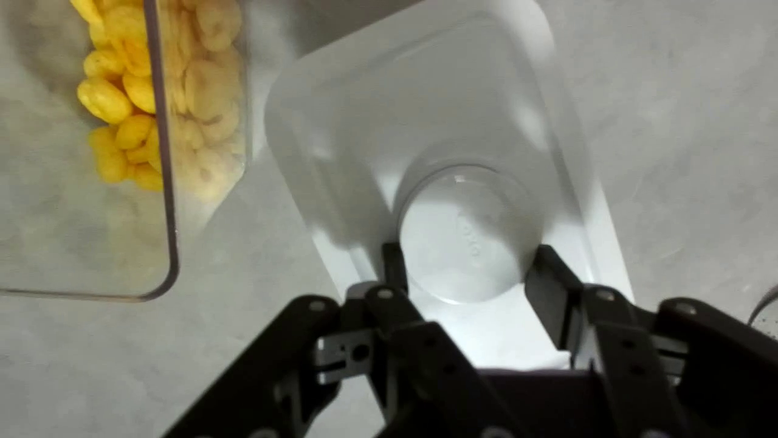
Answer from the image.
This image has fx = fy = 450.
- Could you tell me the width of the white plastic lid?
a. 3.6 in
b. 1.1 in
c. 6.5 in
d. 2.0 in
- d
- Tell me the distance between the camera and the white plastic lid.
a. 6.3 in
b. 9.4 in
- a
